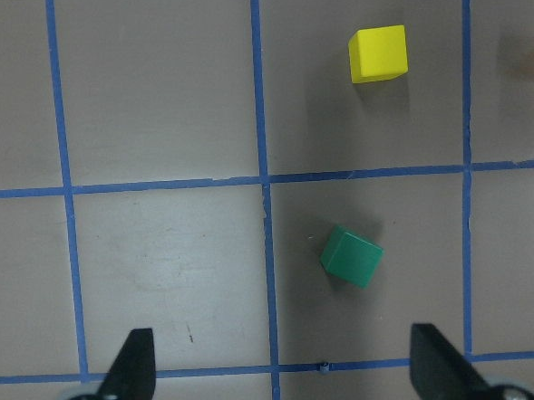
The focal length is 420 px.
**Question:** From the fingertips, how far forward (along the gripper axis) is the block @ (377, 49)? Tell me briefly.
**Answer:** Still 12 in.

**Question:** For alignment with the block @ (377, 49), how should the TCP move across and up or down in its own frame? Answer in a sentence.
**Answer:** Slide 5 in right and 7 in up.

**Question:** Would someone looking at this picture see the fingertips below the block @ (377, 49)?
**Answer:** Yes.

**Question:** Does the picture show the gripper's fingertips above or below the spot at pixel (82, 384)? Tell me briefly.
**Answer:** In the picture, the gripper's fingertips are above the spot at pixel (82, 384).

